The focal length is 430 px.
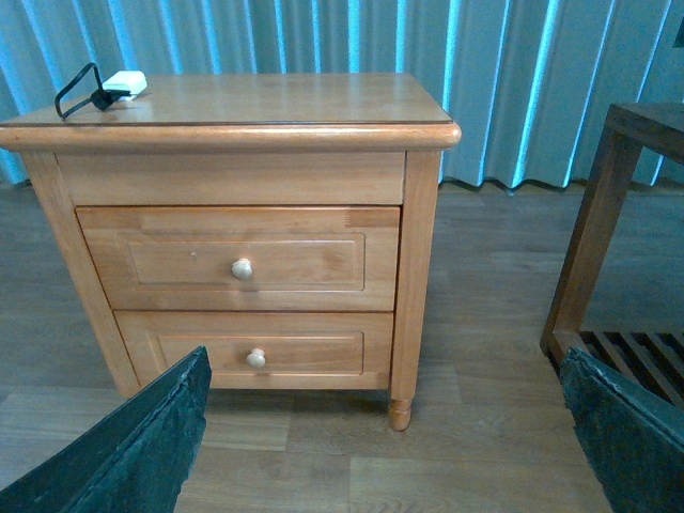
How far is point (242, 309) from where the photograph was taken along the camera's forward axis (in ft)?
1.802

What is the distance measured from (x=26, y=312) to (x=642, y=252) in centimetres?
155.0

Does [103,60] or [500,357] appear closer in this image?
[500,357]

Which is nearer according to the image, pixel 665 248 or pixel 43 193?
pixel 43 193

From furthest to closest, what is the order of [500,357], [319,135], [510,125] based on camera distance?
[510,125], [500,357], [319,135]

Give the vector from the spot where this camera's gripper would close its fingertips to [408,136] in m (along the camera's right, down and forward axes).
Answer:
(0.058, -0.148, 0.323)

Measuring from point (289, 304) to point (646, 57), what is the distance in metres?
1.365

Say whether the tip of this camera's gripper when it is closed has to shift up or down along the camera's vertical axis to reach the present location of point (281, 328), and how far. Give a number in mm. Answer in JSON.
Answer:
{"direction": "down", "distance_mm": 66}

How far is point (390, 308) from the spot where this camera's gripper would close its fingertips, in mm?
448

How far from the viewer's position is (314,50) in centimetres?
132.9

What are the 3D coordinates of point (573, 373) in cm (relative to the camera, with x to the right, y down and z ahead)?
(5.1, 2.5, 9.3)

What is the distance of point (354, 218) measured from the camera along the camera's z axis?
477 millimetres

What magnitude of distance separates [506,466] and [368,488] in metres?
0.210

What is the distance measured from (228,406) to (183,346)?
19.7cm

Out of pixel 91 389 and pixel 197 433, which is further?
pixel 91 389

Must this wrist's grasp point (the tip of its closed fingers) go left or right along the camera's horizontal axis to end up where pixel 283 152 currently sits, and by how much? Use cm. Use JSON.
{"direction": "left", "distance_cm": 6.9}

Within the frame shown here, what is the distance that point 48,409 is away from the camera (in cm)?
73.2

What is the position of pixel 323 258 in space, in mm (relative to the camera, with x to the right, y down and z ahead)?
(-23, -4, 506)

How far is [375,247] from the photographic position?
19.55 inches

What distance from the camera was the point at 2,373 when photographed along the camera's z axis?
31.76 inches

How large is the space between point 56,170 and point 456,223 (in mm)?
1069

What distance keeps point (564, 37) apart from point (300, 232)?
1.237 metres

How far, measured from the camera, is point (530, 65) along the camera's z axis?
1.298 m

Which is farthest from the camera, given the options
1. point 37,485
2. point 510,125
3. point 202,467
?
point 510,125

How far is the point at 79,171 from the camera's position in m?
0.458

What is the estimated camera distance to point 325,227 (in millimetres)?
484

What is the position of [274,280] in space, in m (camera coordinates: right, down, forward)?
(-0.085, 0.023, 0.525)
